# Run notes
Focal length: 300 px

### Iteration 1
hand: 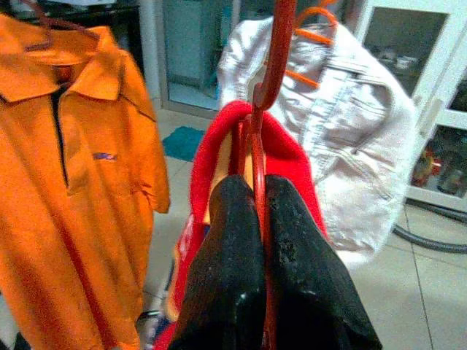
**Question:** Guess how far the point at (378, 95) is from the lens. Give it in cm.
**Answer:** 35.7 centimeters

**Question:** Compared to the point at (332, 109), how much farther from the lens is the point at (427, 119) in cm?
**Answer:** 68.2 centimeters

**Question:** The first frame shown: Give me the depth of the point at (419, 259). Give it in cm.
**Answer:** 103.6 centimeters


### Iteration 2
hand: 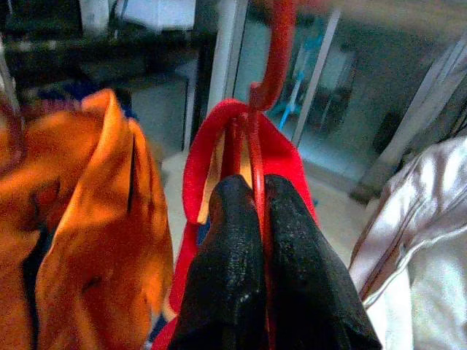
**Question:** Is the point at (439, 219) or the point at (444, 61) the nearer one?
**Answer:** the point at (439, 219)


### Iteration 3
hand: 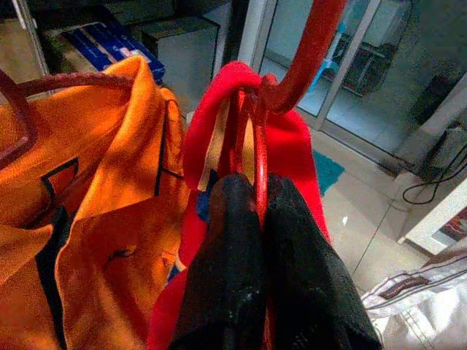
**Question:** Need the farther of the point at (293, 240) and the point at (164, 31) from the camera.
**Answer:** the point at (164, 31)

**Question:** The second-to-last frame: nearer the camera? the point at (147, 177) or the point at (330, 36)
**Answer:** the point at (147, 177)

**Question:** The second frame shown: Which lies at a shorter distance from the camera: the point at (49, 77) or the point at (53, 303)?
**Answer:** the point at (53, 303)

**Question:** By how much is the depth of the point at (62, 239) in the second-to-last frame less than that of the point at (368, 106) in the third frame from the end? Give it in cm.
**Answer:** 11.1 centimeters

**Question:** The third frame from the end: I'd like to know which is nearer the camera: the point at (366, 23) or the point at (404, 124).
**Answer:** the point at (404, 124)

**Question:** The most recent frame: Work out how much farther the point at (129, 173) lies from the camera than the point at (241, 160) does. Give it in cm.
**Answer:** 11.7 centimeters

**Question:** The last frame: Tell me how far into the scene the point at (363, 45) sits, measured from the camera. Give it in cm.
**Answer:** 127.5 centimeters

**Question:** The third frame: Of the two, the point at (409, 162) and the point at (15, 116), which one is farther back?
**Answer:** the point at (409, 162)

